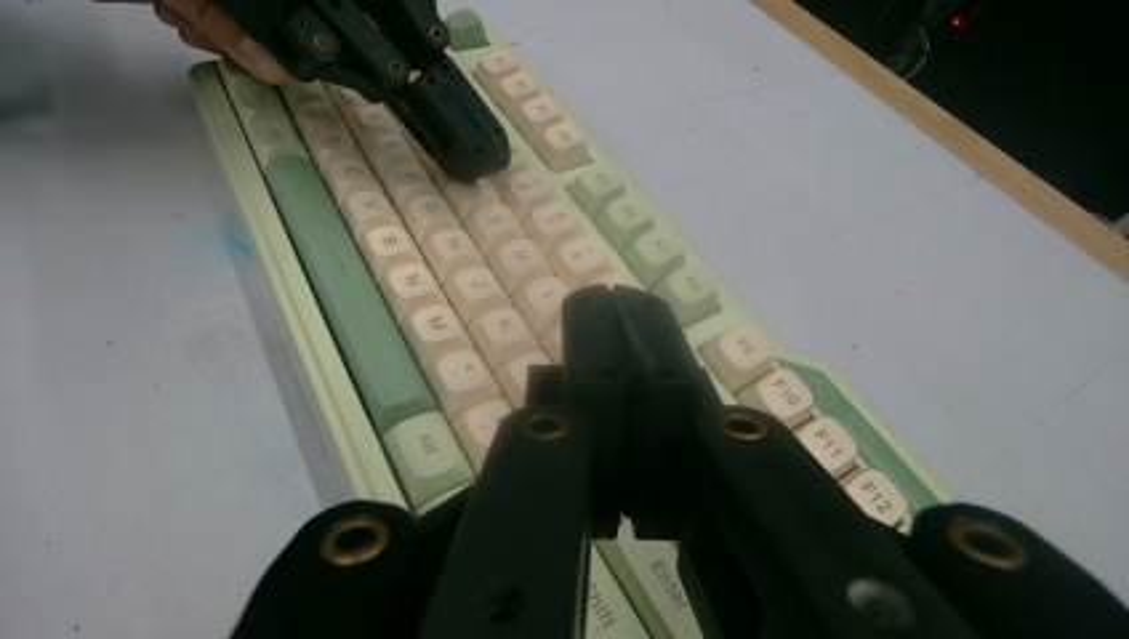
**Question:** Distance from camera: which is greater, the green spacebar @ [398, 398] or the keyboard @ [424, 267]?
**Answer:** The keyboard.

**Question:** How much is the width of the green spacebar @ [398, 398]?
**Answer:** 16 millimetres.

